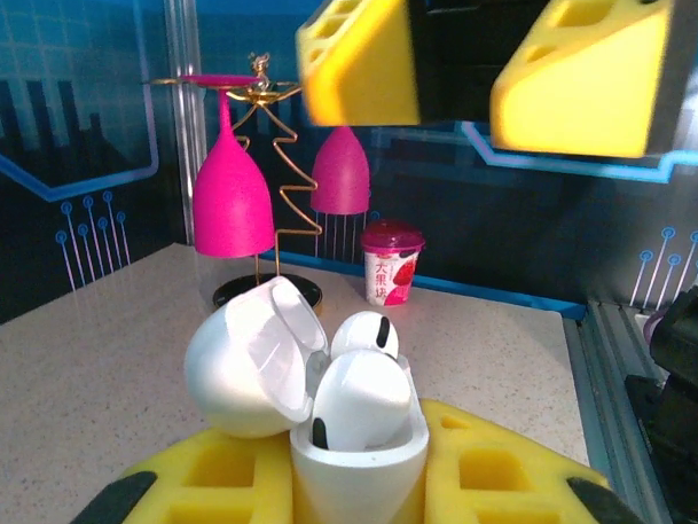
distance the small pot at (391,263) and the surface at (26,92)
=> about 0.523 m
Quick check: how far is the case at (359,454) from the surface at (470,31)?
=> about 0.166 m
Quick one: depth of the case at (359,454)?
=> about 0.060 m
